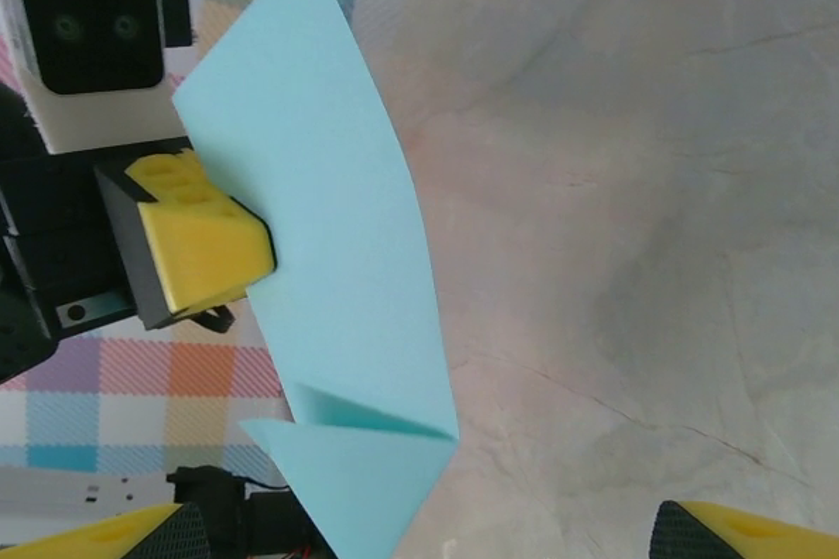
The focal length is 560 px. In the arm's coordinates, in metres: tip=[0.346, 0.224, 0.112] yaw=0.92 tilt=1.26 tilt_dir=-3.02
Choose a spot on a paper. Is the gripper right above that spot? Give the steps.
Paper: pixel (280, 109)
Where the gripper would land: (809, 514)
Offset right in the picture ≈ -0.027 m
Offset up in the picture ≈ 0.095 m
Picture right, in the arm's axes = (cos(yaw), sin(yaw)) = (cos(0.92), sin(0.92)) = (0.606, 0.796)
Picture up, in the arm's axes = (-sin(yaw), cos(yaw)) = (-0.796, 0.606)
Move = offset right × picture right + offset up × picture up = -0.027 × (0.606, 0.796) + 0.095 × (-0.796, 0.606) = (-0.092, 0.036) m
Target = tip + move = (0.346, 0.224) + (-0.092, 0.036) = (0.254, 0.260) m
Length of the move = √((-0.092)² + 0.036²) = 0.099 m
Lined up (within 0.02 m)? 0.099 ≥ 0.02, so no
